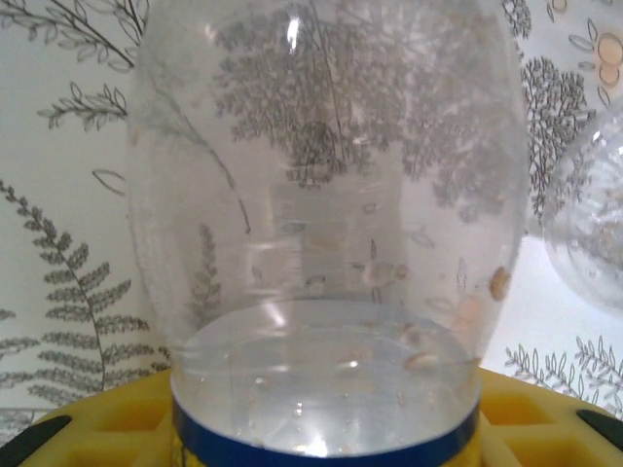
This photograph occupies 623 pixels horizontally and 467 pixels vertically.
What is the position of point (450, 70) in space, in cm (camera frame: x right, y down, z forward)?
(3.9, -4.7, 10.8)

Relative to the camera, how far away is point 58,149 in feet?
0.275

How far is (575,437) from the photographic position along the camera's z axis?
0.057 metres

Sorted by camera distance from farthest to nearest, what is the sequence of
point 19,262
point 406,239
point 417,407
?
1. point 406,239
2. point 19,262
3. point 417,407

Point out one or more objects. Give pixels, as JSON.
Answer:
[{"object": "clear bottle", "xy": [326, 195]}]

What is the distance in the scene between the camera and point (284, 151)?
97mm

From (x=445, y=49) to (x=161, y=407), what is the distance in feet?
0.373

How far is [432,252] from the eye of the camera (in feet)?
0.357

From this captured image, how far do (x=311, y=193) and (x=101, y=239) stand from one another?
2.02 inches

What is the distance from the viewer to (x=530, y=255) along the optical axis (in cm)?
11.7

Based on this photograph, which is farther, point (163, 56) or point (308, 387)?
point (163, 56)

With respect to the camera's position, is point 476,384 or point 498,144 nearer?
point 476,384

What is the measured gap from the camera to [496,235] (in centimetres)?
11.4

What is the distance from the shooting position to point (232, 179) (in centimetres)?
9.4

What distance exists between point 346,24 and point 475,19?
0.132 feet

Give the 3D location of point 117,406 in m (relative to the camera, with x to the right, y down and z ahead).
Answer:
(-0.036, 0.032, 0.069)

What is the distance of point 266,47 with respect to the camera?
0.309ft
